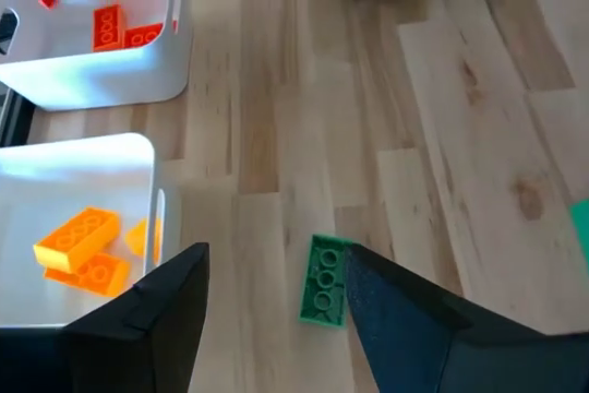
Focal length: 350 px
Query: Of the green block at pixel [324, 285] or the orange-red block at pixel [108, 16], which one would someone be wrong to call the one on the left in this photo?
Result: the green block
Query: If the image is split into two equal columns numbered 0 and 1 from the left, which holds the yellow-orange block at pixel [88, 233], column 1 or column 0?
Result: column 0
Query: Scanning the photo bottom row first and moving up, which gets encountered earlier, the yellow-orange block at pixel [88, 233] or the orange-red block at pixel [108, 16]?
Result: the yellow-orange block
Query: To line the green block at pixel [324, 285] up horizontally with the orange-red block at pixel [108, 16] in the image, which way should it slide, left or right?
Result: left
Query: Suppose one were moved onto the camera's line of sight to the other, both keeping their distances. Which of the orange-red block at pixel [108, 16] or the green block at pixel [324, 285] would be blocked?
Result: the orange-red block
